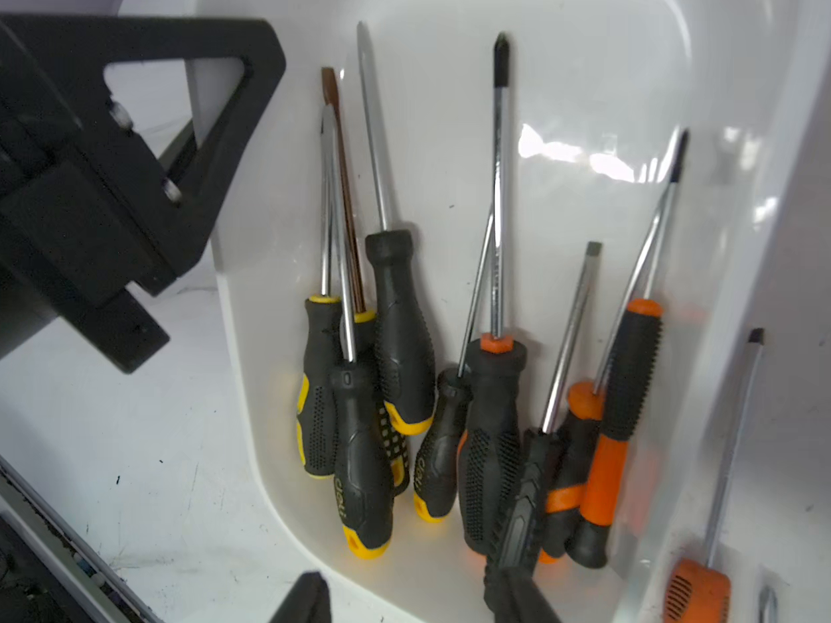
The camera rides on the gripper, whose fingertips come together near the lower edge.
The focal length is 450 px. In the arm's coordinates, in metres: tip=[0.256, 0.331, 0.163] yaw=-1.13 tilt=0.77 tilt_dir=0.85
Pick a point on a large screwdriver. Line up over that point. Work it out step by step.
Large screwdriver: at (404, 344)
Spot straight below the gripper: (496, 529)
Error right in the image: about -0.034 m
Error up in the image: about 0.071 m
Image right, in the arm's axes = (cos(yaw), sin(yaw)) = (cos(-1.13), sin(-1.13)) = (0.427, -0.904)
Image up, in the arm's axes = (-sin(yaw), cos(yaw)) = (0.904, 0.427)
Move = error right * image right + error up * image up = -0.034 * (0.427, -0.904) + 0.071 * (0.904, 0.427) = (0.050, 0.061) m
New position = tip + move = (0.256, 0.331) + (0.050, 0.061) = (0.306, 0.392) m
Length of the move = sqrt(0.050^2 + 0.061^2) = 0.079 m
Already lined up (within 0.02 m)? 0.079 >= 0.02, so no
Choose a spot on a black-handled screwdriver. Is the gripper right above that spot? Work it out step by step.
Black-handled screwdriver: at (515, 546)
Spot straight below the gripper: (496, 529)
Error right in the image: about 0.007 m
Error up in the image: about -0.006 m
Image right, in the arm's axes = (cos(yaw), sin(yaw)) = (cos(-1.13), sin(-1.13)) = (0.427, -0.904)
Image up, in the arm's axes = (-sin(yaw), cos(yaw)) = (0.904, 0.427)
Move = error right * image right + error up * image up = 0.007 * (0.427, -0.904) + (-0.006) * (0.904, 0.427) = (-0.002, -0.009) m
New position = tip + move = (0.256, 0.331) + (-0.002, -0.009) = (0.254, 0.322) m
Length of the move = sqrt((-0.002)^2 + (-0.009)^2) = 0.009 m
Lined up (within 0.02 m)? 0.009 < 0.02, so yes
